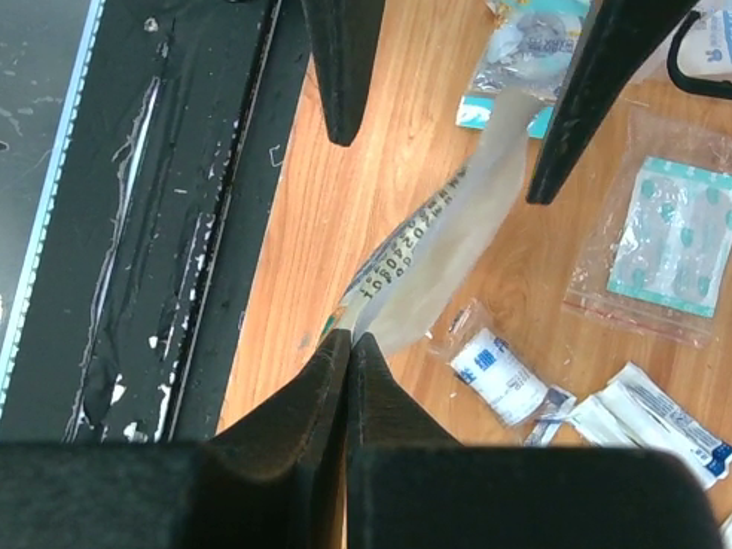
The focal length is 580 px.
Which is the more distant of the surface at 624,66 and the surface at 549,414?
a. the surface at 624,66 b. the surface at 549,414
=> b. the surface at 549,414
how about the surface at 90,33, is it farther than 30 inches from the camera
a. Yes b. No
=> b. No
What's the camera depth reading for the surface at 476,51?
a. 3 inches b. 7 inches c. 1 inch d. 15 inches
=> d. 15 inches
